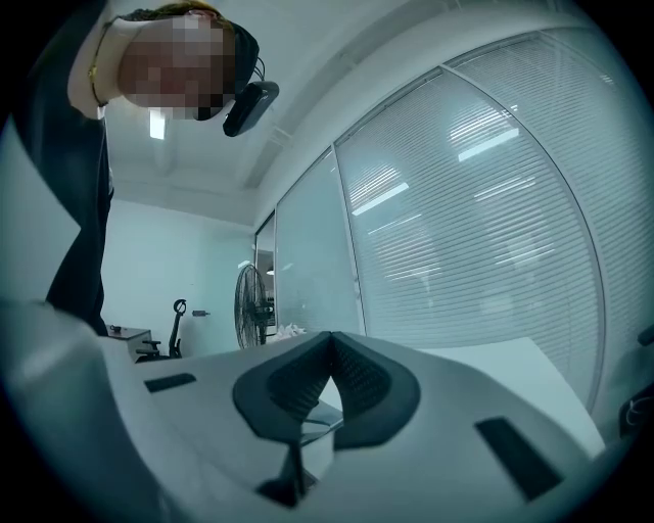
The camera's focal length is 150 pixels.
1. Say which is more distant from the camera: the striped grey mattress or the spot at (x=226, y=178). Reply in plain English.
I can't find the striped grey mattress in this picture.
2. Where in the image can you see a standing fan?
(x=249, y=305)
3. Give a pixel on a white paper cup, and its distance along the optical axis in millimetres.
This photo doesn't show any white paper cup.
